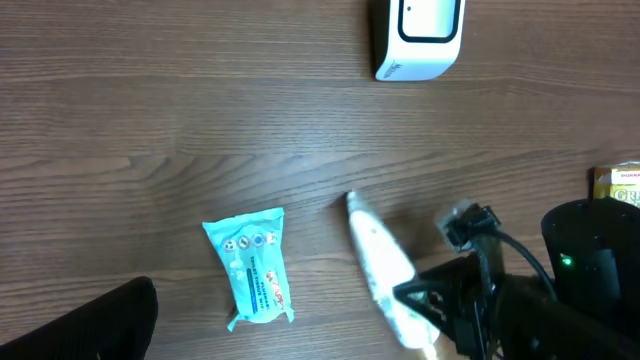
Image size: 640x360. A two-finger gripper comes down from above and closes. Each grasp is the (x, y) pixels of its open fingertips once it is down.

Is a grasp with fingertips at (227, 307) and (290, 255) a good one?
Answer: Yes

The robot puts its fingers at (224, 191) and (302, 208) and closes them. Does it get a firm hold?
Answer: No

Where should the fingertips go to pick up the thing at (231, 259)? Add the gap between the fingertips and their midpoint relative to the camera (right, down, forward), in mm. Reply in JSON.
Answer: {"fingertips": [[219, 278], [292, 260]], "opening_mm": 82, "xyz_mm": [-74, 99, 364]}

